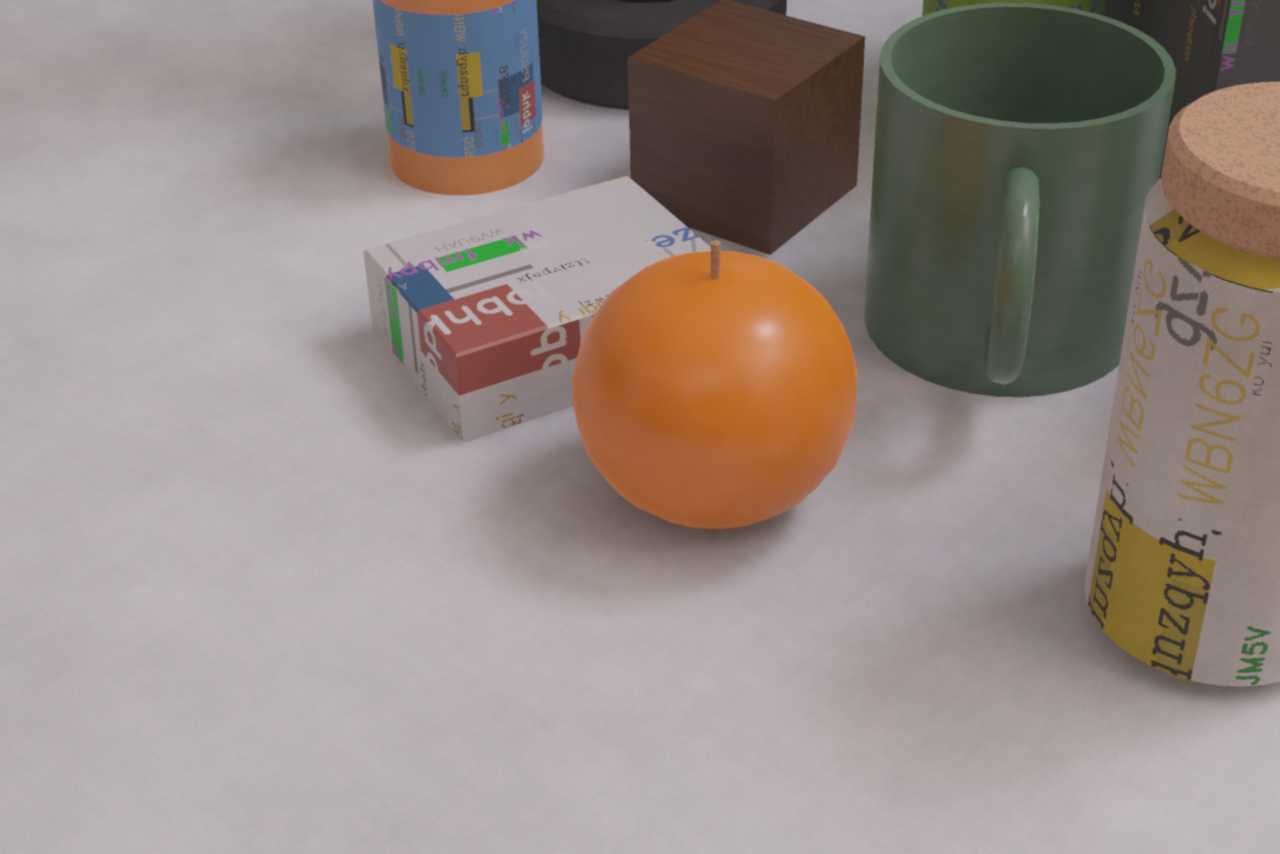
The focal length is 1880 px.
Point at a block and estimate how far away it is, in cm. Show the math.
Location: (747, 122)
Opposite edges: (629, 120), (859, 133)
Apparent size = √((859 − 629)² + (133 − 120)²) = 230 px
Real size ≈ 7.9 cm
Distance from the camera = focal length × real size ÷ apparent size = 1880 × 7.9 ÷ 230 = 64.6 cm
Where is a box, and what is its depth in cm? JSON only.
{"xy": [513, 298], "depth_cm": 54.4}
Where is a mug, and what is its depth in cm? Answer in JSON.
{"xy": [1017, 183], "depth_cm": 49.8}
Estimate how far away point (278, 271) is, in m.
0.618
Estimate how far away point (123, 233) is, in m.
0.640
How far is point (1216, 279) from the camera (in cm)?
38.9
